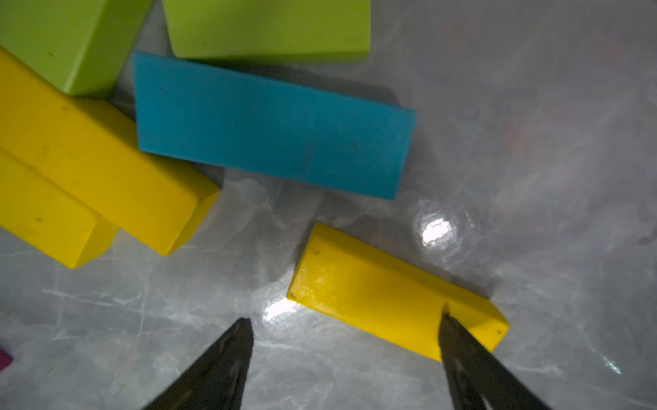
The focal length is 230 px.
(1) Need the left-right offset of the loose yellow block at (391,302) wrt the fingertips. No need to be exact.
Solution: 0.02 m right, roughly.
